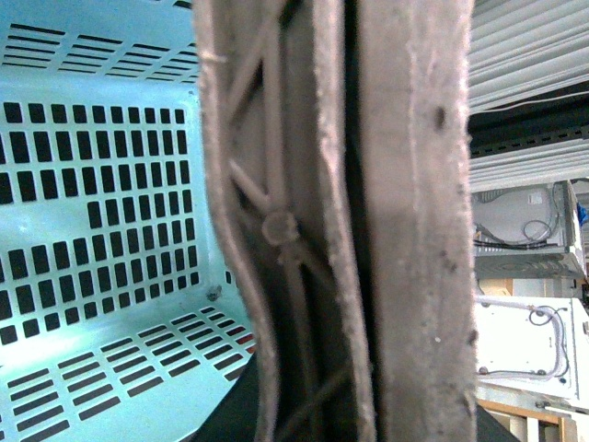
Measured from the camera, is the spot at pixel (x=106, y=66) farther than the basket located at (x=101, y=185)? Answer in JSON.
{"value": false}
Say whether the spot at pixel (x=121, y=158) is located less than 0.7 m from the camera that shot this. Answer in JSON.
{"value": true}
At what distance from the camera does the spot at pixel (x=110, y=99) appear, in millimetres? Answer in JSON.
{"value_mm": 280}
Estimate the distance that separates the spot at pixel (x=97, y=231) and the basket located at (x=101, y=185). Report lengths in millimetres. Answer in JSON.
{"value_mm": 37}
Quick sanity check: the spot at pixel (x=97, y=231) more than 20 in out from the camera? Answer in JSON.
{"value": false}
